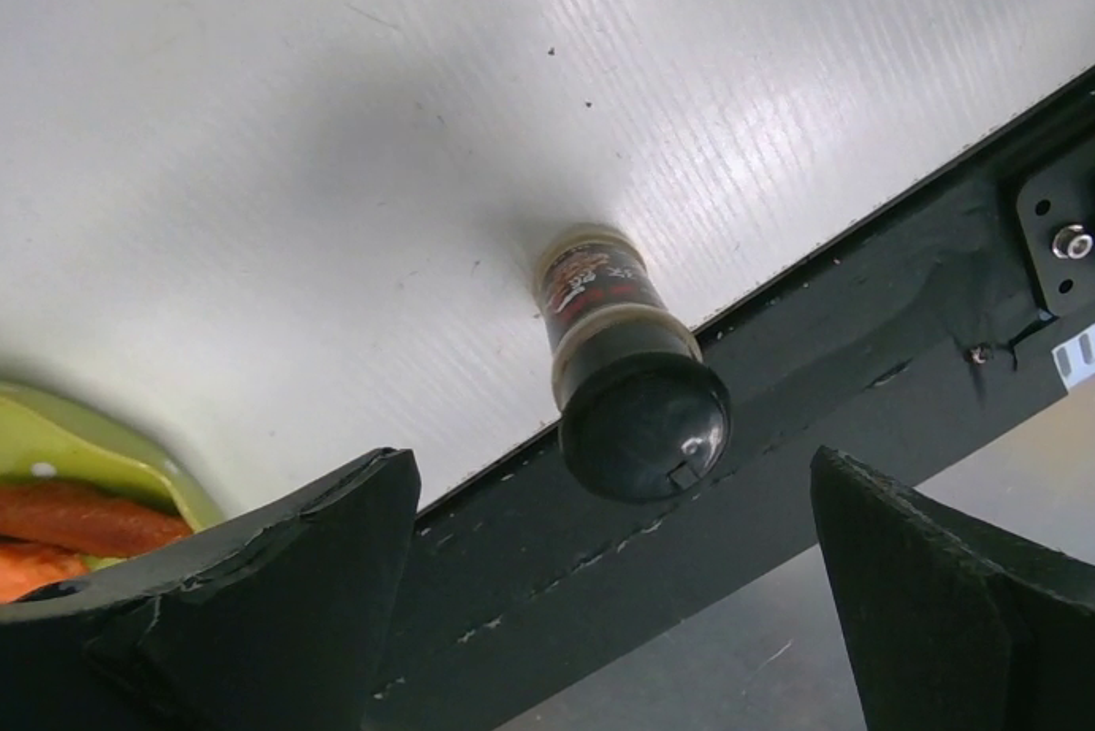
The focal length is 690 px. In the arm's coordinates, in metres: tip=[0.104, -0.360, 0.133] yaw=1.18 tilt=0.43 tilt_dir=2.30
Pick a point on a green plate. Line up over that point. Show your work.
Green plate: at (22, 435)
Where the gripper would land: (604, 444)
Offset right in the image: about -0.184 m
Offset up in the image: about -0.040 m
Image right, in the arm's axes = (cos(yaw), sin(yaw)) = (cos(1.18), sin(1.18)) = (0.381, 0.925)
Image up, in the arm's axes = (-sin(yaw), cos(yaw)) = (-0.925, 0.381)
Move = offset right * image right + offset up * image up = -0.184 * (0.381, 0.925) + (-0.040) * (-0.925, 0.381) = (-0.033, -0.185) m
Goal = tip + move = (0.104, -0.360) + (-0.033, -0.185) = (0.071, -0.545) m
Distance to move = sqrt((-0.033)^2 + (-0.185)^2) = 0.188 m
Lined up to begin with (within 0.02 m)? 0.188 >= 0.02, so no
